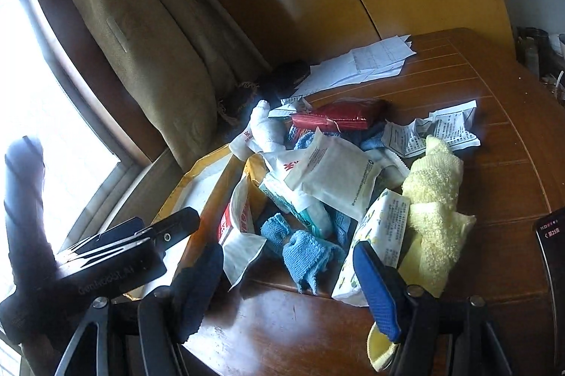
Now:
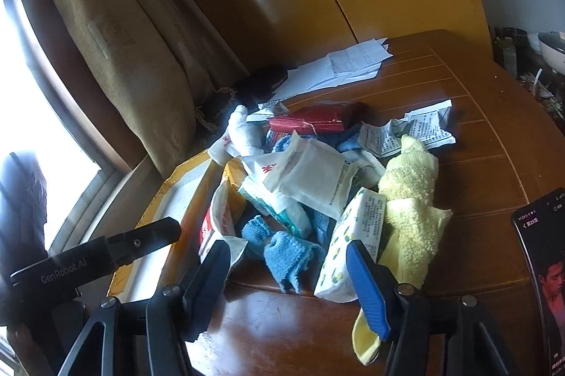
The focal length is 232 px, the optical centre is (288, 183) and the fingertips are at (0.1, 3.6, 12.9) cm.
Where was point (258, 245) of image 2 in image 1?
[277, 243]
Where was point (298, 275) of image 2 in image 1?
[316, 276]
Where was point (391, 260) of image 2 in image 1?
[412, 266]
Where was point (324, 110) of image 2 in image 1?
[348, 108]
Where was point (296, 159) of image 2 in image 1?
[319, 157]
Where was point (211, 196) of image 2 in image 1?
[231, 191]
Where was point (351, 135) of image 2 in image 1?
[375, 133]
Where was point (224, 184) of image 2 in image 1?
[244, 180]
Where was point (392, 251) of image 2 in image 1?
[413, 256]
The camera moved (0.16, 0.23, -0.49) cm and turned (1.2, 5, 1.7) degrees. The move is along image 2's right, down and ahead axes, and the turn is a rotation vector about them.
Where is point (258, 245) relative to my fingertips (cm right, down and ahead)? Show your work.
Same point in image 1: (277, 243)
Lens distortion: small
With the camera's turn undone = (277, 243) rotated by (-1.2, -5, -1.7) degrees = (258, 249)
Shift in y = 249 - 245 = 4 px, too small to triangulate
Depth by eye: about 20.7 cm
Right of the camera: about -2.7 cm
Down from the camera: about 5.8 cm
Offset = (right, down, depth) - fingertips = (-2.7, 5.8, 20.7) - (0.1, 3.6, 12.9) = (-2.8, 2.2, 7.8) cm
Between the fingers? no
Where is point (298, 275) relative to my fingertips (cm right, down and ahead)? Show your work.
Same point in image 1: (316, 276)
Lens distortion: small
With the camera's turn undone = (316, 276) rotated by (-1.2, -5, -1.7) degrees = (299, 280)
Shift in y = 280 - 275 = 5 px, too small to triangulate
Depth by eye: about 18.3 cm
Right of the camera: about 0.8 cm
Down from the camera: about 7.8 cm
Offset = (right, down, depth) - fingertips = (0.8, 7.8, 18.3) - (0.1, 3.6, 12.9) = (0.7, 4.2, 5.4) cm
Between the fingers? no
